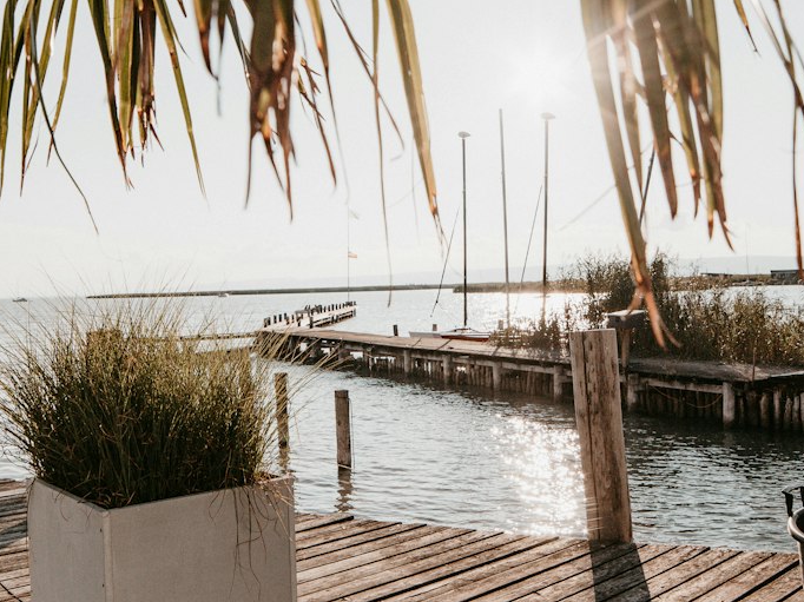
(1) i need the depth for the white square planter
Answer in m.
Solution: 2.43 metres
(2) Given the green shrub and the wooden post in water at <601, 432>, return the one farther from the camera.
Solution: The wooden post in water
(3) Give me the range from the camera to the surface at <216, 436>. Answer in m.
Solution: 2.53 metres
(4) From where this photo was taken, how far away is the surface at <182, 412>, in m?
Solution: 2.51 metres
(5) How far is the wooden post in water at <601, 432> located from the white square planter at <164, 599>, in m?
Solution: 1.77 metres
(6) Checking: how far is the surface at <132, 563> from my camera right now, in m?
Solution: 2.37 metres
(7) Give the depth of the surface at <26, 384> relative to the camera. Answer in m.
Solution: 2.67 metres
